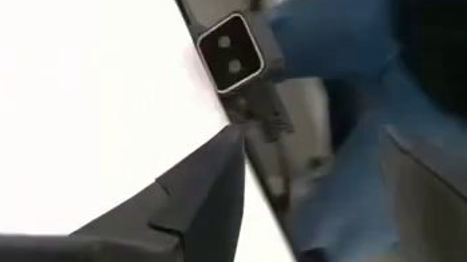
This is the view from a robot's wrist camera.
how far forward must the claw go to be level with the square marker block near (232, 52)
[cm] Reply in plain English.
In the pointing direction, the distance still to close between the jaws and the square marker block near (232, 52) is 18.3 cm.
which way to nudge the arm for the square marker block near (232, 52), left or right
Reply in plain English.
To bring the tool in line with the square marker block near (232, 52), nudge it left.
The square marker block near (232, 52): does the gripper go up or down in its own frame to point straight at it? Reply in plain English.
For pointing at the square marker block near (232, 52), the required vertical shift in the gripper's own frame is down.
